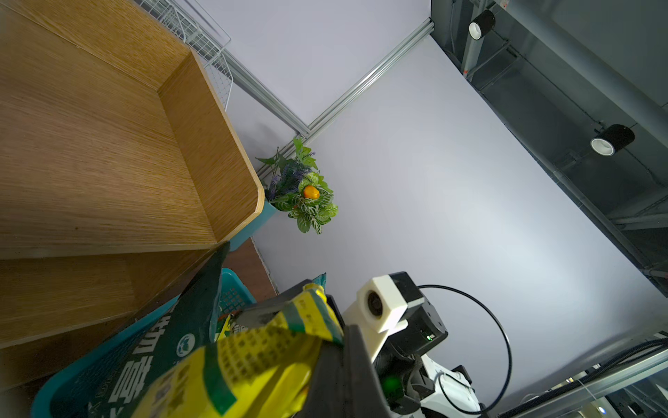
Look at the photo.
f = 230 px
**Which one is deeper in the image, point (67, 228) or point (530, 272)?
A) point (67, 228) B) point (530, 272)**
B

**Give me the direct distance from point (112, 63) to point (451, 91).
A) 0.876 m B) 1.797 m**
A

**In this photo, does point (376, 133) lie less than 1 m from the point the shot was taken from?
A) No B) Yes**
B

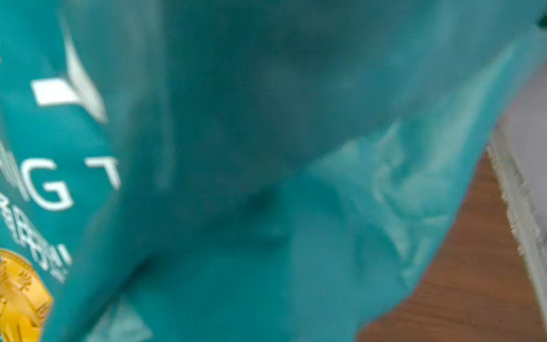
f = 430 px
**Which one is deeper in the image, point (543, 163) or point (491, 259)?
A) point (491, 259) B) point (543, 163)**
B

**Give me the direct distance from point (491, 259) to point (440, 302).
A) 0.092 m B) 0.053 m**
A

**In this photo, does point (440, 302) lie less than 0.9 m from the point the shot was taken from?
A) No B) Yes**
B

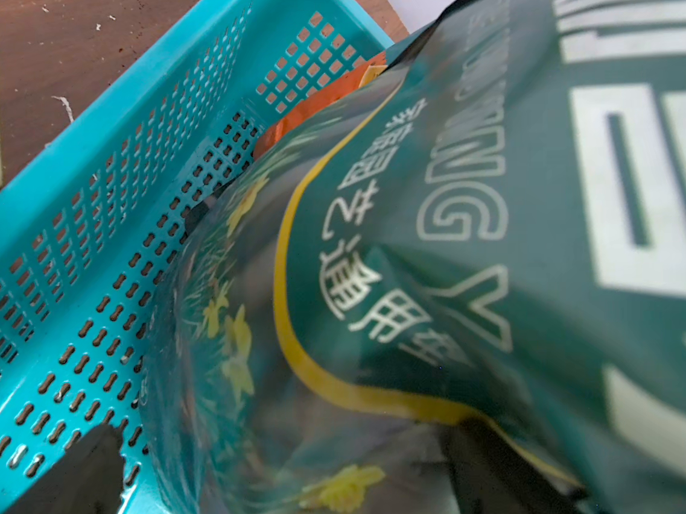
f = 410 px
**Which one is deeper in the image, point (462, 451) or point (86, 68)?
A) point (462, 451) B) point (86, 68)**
B

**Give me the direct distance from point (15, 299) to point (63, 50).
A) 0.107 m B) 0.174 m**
B

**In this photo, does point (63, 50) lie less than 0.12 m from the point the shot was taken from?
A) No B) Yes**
A

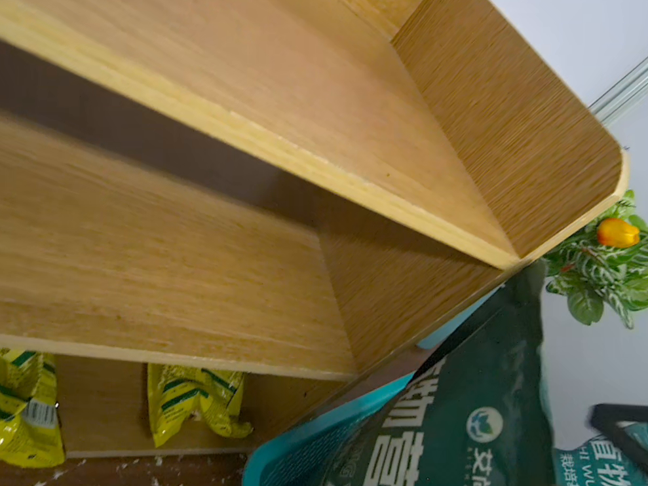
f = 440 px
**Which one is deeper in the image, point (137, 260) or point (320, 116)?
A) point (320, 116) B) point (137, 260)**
B

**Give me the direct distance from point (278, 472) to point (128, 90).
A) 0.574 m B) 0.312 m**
B

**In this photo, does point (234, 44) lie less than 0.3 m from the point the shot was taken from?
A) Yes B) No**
A

